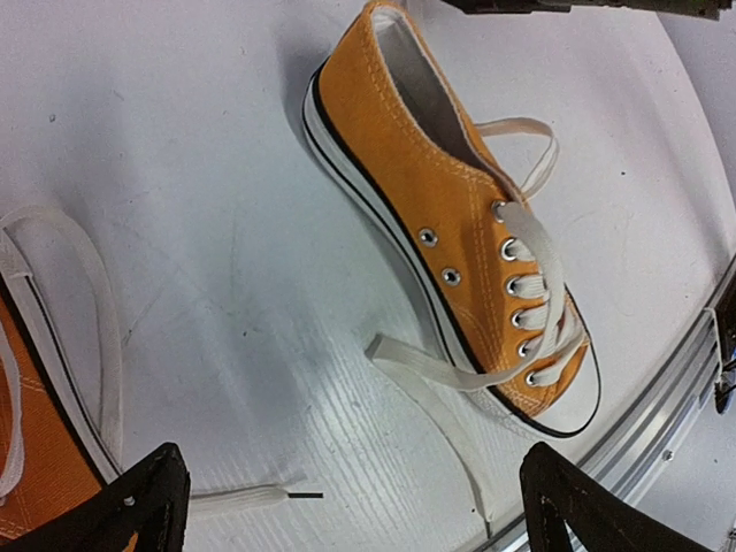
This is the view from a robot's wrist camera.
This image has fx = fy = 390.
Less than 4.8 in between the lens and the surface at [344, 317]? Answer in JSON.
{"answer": false}
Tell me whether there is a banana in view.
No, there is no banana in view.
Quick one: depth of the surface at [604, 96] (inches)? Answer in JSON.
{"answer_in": 11.7}
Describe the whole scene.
An orange low-top sneaker with white laces and a white toe cap lies on a pale, lightly scuffed surface. Part of another orange shoe with a loose white lace shows at the left edge, and a silvery metal strip runs along the lower right. Two dark gripper fingers reach in from the bottom.
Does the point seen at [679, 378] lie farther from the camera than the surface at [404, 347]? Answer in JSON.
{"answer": true}
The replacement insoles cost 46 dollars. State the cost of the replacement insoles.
46 dollars
